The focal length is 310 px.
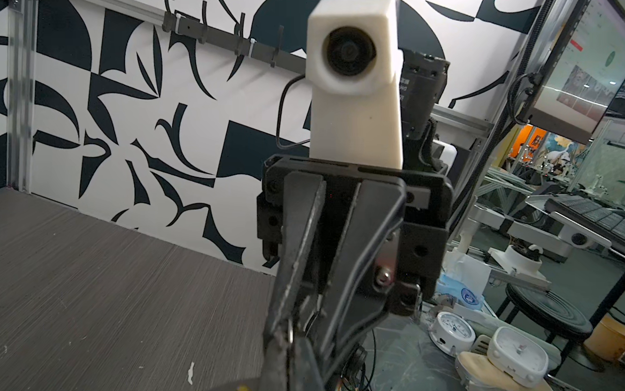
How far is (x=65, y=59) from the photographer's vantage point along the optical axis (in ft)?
2.12

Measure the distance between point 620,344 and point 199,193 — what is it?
3230 mm

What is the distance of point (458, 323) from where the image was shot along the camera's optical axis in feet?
2.45

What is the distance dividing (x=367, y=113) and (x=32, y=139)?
904 mm

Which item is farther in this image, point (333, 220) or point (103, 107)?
point (103, 107)

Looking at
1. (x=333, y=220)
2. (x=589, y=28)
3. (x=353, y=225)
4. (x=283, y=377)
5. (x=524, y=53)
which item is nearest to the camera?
(x=283, y=377)

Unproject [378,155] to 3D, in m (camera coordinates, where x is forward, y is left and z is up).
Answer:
(0.167, -0.034, 0.020)

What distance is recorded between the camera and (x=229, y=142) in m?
0.71

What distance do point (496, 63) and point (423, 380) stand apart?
60.1 centimetres

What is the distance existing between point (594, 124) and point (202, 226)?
900 mm

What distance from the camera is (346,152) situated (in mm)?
170

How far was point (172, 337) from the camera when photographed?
0.51 meters

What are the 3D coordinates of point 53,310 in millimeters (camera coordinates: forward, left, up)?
(469, 409, -169)

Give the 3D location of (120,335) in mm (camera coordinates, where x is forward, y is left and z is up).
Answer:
(478, 303, -204)

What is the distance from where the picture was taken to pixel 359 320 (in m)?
0.14

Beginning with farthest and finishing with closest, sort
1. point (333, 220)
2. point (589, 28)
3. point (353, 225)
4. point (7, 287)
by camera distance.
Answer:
point (589, 28), point (7, 287), point (333, 220), point (353, 225)

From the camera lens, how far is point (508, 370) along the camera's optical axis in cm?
64.5

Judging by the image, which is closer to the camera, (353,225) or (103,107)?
(353,225)

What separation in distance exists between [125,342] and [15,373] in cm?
12.8

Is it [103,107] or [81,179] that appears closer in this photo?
[103,107]

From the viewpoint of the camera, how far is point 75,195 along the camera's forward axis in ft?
2.46

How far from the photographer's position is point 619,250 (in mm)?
504

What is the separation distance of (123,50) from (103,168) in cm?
26.9
